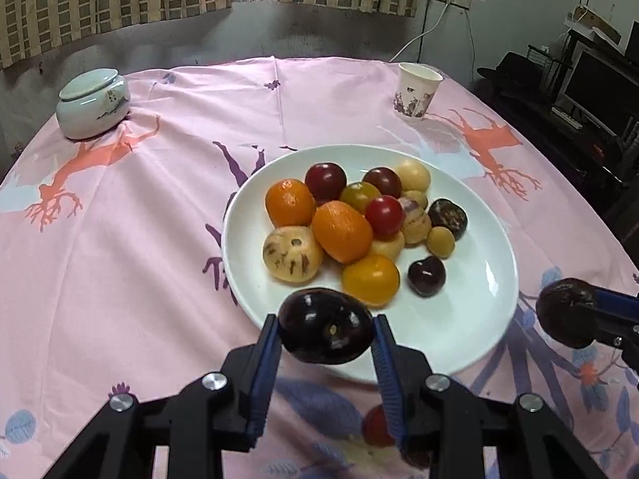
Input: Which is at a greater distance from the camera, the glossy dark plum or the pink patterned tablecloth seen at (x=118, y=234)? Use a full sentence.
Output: For the glossy dark plum versus the pink patterned tablecloth, the deeper object is the pink patterned tablecloth.
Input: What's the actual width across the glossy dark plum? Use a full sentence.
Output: The width across the glossy dark plum works out to 3.4 cm.
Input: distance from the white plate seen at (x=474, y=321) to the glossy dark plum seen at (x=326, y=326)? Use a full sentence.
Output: The actual distance between the white plate and the glossy dark plum is close to 18.0 cm.
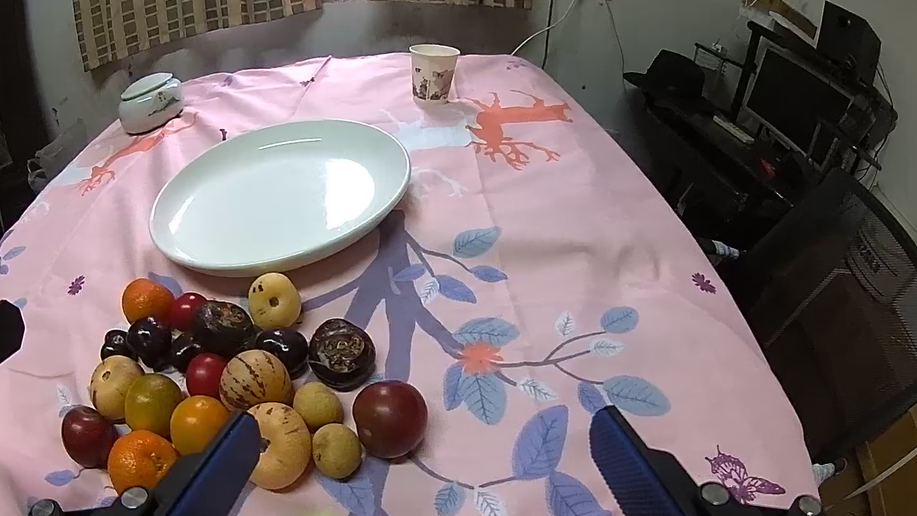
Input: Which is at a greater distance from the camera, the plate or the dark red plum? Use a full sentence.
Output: For the plate versus the dark red plum, the deeper object is the plate.
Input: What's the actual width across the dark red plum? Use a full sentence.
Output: The width across the dark red plum works out to 3.8 cm.
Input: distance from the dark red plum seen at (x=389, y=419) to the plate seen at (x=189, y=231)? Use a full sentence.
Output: The actual distance between the dark red plum and the plate is close to 27.4 cm.
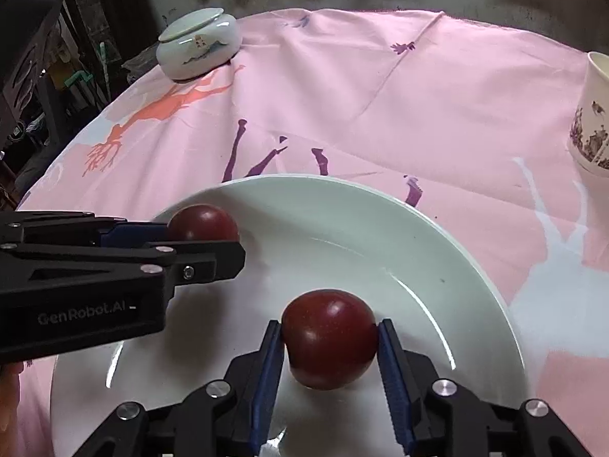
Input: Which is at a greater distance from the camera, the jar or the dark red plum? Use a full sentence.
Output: For the jar versus the dark red plum, the deeper object is the jar.
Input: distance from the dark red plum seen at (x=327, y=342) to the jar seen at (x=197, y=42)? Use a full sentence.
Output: The actual distance between the dark red plum and the jar is close to 43.5 cm.
